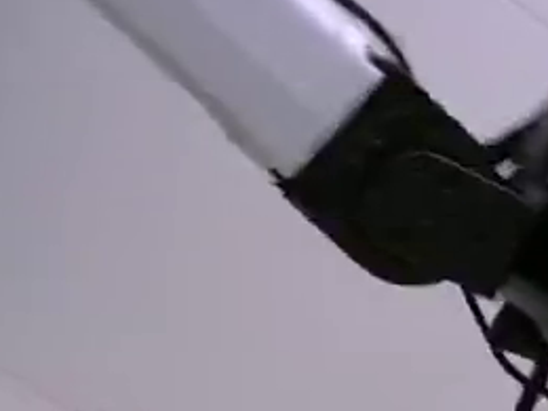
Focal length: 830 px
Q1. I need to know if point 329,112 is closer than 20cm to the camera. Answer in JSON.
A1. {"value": false}

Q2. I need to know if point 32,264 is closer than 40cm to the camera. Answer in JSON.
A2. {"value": false}

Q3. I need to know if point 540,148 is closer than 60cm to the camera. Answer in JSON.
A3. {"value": true}

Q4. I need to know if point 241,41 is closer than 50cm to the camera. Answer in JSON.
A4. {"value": true}

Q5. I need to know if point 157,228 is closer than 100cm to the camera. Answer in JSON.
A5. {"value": true}

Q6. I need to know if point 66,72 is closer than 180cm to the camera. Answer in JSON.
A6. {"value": true}

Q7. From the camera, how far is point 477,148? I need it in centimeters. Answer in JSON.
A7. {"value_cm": 26}

